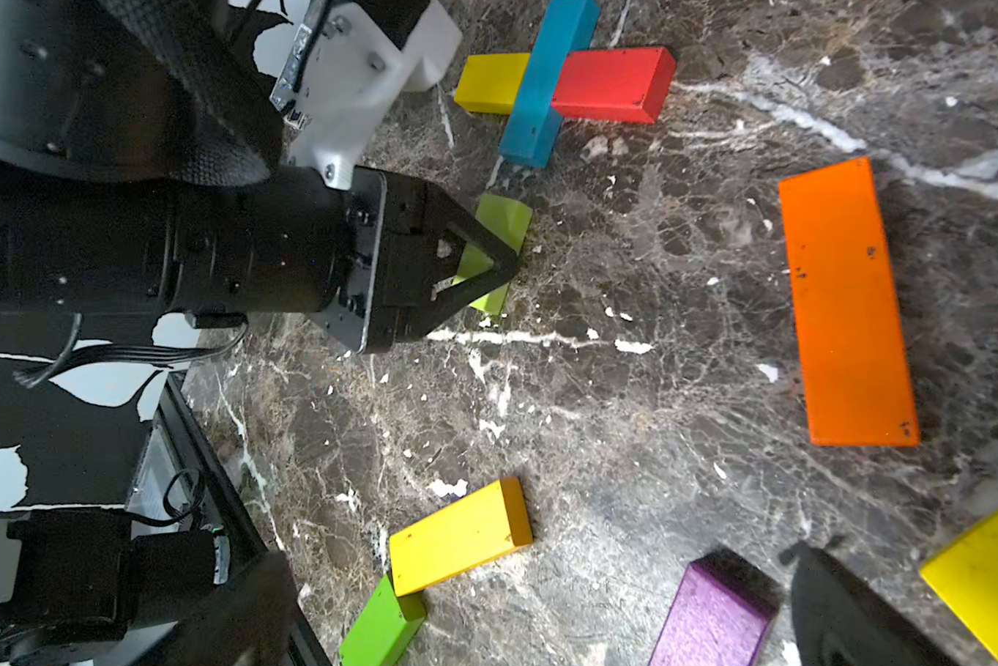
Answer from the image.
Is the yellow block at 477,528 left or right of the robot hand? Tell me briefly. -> Should be left.
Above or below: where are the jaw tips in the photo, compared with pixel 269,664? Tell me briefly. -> The jaw tips appear above pixel 269,664 in the photo.
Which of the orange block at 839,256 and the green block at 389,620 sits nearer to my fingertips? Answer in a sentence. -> The orange block, it's closer.
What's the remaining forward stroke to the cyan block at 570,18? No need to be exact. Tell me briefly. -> About 10 in.
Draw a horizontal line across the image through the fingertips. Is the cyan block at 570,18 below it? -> No.
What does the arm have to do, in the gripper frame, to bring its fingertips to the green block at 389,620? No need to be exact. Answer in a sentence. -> Using the gripper's own axes, the move from the fingertips to the green block at 389,620 is 3 in to the left, 7 in down and 4 in forward.
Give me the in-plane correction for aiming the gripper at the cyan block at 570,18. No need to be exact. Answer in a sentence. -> The offset is 1 in to the right and 4 in up.
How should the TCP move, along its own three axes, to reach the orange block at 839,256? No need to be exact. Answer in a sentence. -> The hand-frame displacement from the fingertips to the orange block at 839,256 is 4 in to the right, 1 in up and 4 in forward.
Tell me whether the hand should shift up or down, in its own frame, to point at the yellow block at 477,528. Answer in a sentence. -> In the gripper's own frame, the vertical direction toward the yellow block at 477,528 is down.
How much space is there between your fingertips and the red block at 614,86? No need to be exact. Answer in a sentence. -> The fingertips are 8 in from the red block at 614,86.
